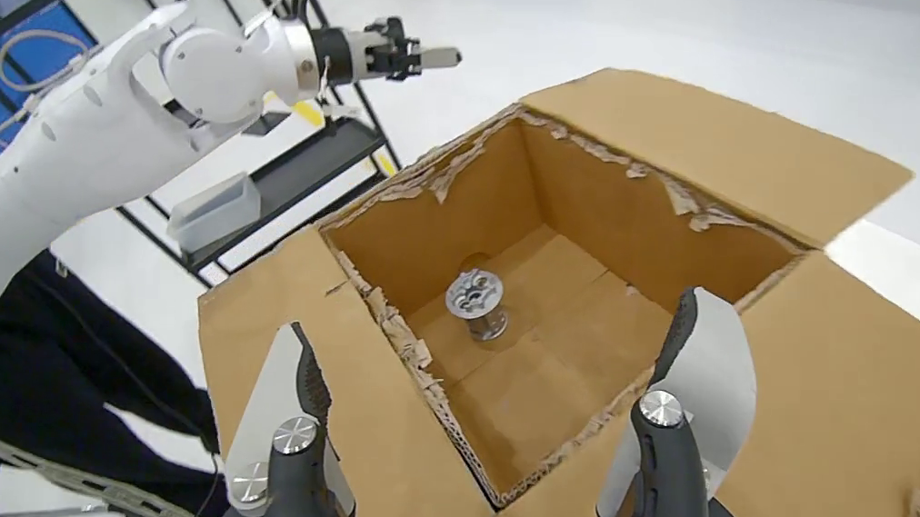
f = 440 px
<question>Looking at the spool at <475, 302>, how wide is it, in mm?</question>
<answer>50 mm</answer>
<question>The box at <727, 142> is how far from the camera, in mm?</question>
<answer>321 mm</answer>
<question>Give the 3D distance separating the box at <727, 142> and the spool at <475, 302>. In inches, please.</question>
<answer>9.9 in</answer>
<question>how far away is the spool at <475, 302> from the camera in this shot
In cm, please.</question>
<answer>41.6 cm</answer>
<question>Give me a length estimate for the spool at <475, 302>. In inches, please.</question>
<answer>2.8 in</answer>
